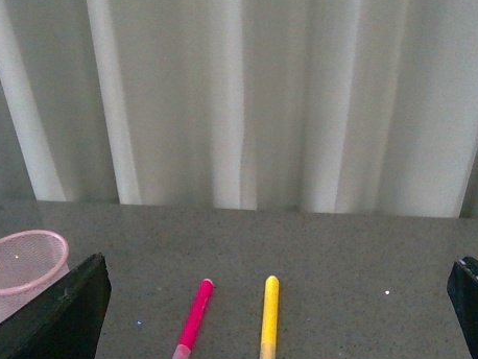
> Would taping a card over the left half of the image leave the cup mostly uncovered?
no
> If the cup were removed, would the number of items to the left of the gripper, from the camera's view, go down?
yes
